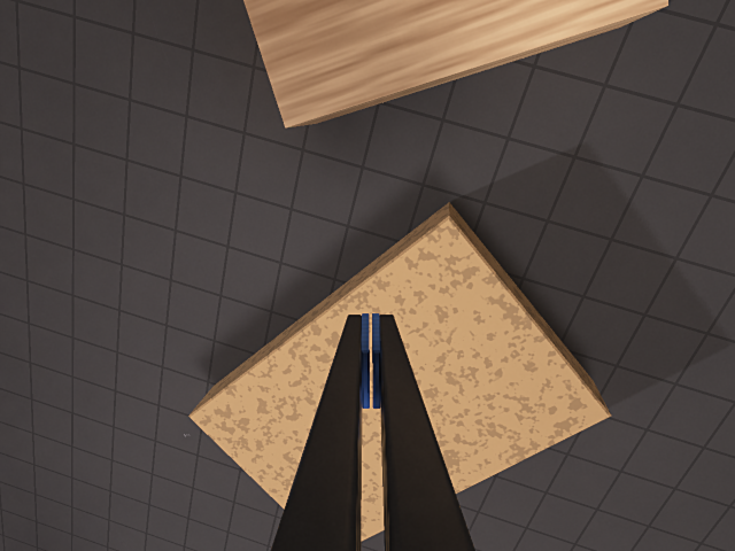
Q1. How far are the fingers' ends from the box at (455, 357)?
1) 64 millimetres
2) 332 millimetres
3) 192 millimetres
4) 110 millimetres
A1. 1) 64 millimetres

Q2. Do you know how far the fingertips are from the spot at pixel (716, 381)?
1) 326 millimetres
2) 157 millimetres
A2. 2) 157 millimetres

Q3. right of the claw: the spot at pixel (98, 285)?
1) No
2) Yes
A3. 1) No

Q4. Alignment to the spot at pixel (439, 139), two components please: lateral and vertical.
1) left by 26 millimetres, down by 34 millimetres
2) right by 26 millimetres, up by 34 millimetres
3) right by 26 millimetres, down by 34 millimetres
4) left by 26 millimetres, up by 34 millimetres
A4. 2) right by 26 millimetres, up by 34 millimetres

